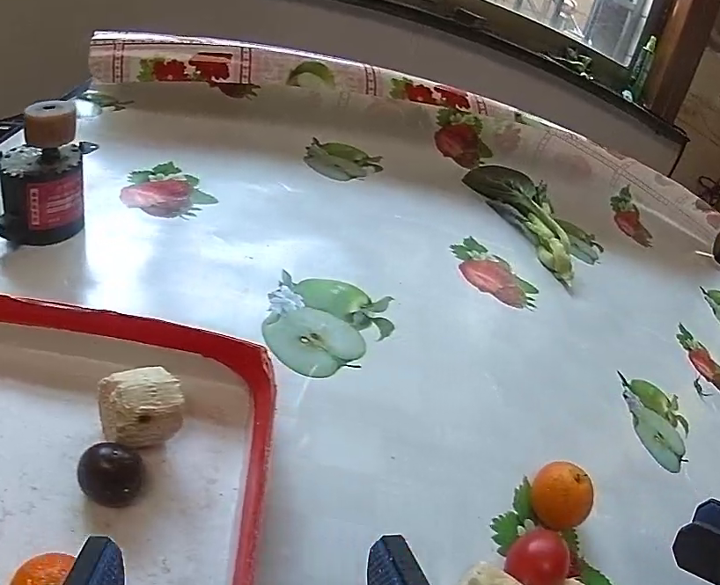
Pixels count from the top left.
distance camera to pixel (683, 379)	43.4 centimeters
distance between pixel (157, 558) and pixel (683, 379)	45.8 centimeters
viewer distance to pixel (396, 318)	35.2 centimeters
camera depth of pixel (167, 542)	18.8 centimeters
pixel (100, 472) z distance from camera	18.0 centimeters
